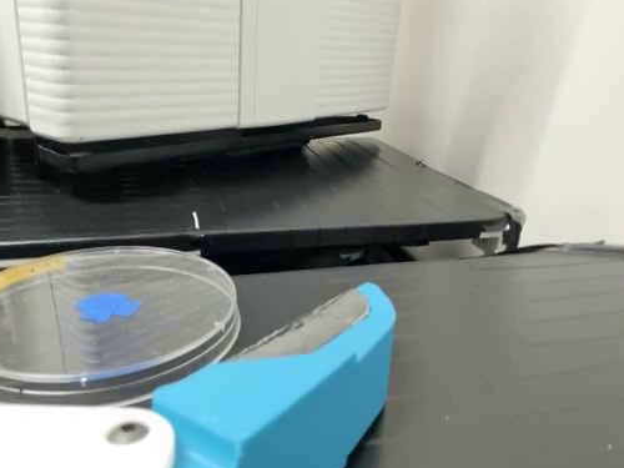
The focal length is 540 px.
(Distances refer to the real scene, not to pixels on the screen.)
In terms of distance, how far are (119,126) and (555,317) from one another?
25.7cm

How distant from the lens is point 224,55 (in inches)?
14.31

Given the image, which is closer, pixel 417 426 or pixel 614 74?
pixel 417 426

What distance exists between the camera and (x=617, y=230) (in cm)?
36.4

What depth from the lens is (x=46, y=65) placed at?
29.8cm

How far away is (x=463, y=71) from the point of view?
0.490 m

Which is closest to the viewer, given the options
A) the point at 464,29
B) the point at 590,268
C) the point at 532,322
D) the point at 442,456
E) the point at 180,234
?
the point at 442,456

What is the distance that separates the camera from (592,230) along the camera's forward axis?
0.382 meters

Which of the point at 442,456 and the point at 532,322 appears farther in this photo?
the point at 532,322

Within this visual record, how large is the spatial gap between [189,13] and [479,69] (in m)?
0.258

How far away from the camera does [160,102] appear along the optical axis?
34.0 cm

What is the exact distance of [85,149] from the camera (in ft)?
1.059

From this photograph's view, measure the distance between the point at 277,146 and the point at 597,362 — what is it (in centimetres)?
30.5

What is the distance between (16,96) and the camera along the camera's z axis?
0.331 m

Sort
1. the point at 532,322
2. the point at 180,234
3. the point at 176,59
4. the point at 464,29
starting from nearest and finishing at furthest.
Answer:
the point at 532,322 → the point at 180,234 → the point at 176,59 → the point at 464,29

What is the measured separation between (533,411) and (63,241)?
0.231 metres

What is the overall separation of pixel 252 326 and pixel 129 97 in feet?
0.629

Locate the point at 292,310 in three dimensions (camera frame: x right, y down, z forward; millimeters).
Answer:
(-8, 30, 211)

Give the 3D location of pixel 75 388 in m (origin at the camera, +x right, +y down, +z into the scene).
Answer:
(-0.065, 0.043, 0.150)

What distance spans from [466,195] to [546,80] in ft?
0.345

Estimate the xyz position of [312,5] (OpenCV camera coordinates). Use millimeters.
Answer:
(0, -171, 410)

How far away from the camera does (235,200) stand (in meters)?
0.353

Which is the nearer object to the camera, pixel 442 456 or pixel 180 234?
pixel 442 456
